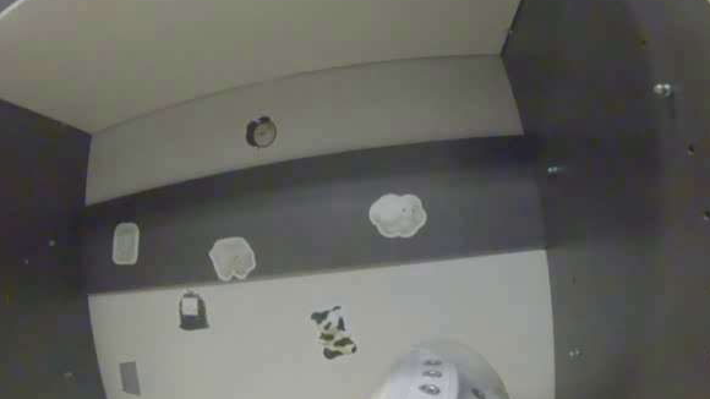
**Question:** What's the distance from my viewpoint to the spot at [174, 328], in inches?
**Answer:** 14.3 inches.

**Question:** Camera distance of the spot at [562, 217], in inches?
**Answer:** 11.5 inches.

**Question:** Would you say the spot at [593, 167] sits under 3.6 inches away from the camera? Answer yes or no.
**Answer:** No.

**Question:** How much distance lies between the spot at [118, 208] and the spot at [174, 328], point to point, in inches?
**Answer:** 6.9 inches.

